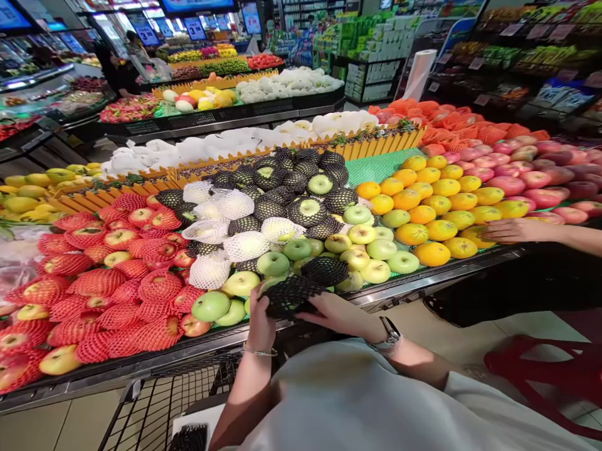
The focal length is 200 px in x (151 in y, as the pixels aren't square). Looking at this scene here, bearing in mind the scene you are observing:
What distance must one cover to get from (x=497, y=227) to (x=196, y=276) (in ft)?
2.483

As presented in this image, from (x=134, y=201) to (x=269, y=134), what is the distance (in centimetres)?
63.6

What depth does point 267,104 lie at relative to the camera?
211.3 centimetres

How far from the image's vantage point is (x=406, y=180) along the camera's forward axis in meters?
0.700

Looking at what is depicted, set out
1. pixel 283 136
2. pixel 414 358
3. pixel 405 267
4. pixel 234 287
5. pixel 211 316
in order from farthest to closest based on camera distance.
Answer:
pixel 283 136, pixel 405 267, pixel 234 287, pixel 211 316, pixel 414 358

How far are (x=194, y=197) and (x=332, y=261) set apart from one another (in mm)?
466

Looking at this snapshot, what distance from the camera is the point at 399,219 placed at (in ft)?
1.994

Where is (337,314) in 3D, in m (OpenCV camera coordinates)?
(0.057, 0.184, 0.303)

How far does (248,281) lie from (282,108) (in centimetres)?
257.8

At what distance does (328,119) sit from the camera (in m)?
1.088

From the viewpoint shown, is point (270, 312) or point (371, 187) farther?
point (371, 187)

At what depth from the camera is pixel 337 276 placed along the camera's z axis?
0.440m

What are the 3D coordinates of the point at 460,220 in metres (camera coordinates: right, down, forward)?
(0.463, -0.019, 0.574)

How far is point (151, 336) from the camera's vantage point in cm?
40.5

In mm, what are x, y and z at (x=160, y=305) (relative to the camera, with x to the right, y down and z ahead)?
(-331, 251, 461)

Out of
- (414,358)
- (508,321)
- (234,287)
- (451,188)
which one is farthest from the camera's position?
(508,321)

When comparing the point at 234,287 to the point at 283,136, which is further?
the point at 283,136

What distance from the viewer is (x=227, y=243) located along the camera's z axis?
1.551 ft

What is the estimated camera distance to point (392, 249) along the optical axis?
50.6cm

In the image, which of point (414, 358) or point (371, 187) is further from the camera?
point (371, 187)

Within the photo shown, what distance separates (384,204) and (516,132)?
1.029 meters

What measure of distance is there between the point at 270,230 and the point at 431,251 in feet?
1.407

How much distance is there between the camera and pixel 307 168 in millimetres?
656
